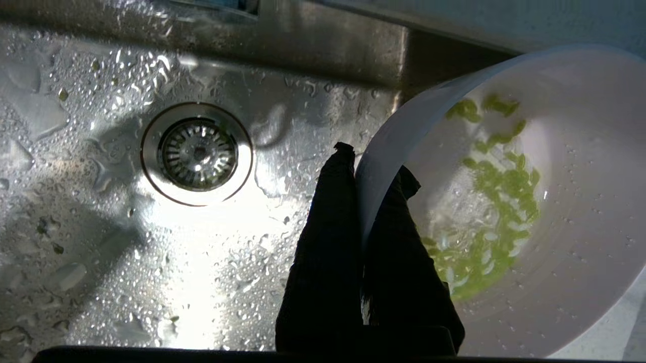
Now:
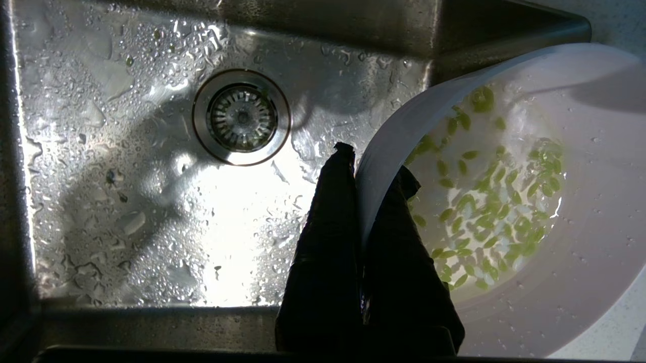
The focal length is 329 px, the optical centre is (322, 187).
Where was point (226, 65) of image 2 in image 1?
[179, 98]
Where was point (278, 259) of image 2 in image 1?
[243, 304]
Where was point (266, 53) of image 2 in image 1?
[224, 85]
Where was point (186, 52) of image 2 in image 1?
[132, 85]
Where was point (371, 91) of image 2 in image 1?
[339, 123]
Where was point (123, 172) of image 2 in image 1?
[58, 219]
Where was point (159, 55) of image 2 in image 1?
[100, 88]
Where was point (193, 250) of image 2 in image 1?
[145, 302]
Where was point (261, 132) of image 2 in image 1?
[221, 168]
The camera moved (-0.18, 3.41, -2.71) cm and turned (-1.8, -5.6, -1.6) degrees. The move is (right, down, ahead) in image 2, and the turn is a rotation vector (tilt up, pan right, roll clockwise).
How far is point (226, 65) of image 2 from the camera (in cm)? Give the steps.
In image 1: (179, 98)
Lens distortion: small
Without the rotation = (179, 98) rotated by (1.8, 5.6, 1.6) degrees = (217, 87)
Shift in y = 87 - 65 = 22 px
Pixels from centre = 87 - 187 = -100 px
Depth = (focal length * move down - pixels from centre * move ahead) / shift = (329 * 3.41 - (-100) * (-2.71)) / 22 = (1121.89 - 271) / 22 = 850.89 / 22 = 38.7 cm
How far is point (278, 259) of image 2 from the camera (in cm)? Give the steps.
In image 1: (243, 304)
Lens distortion: small
Without the rotation = (243, 304) rotated by (1.8, 5.6, 1.6) degrees = (274, 289)
Shift in y = 289 - 259 = 30 px
Pixels from centre = 289 - 187 = 102 px
Depth = (focal length * move down - pixels from centre * move ahead) / shift = (329 * 3.41 - 102 * (-2.71)) / 30 = (1121.89 - (-276.42)) / 30 = 1398.31 / 30 = 46.6 cm
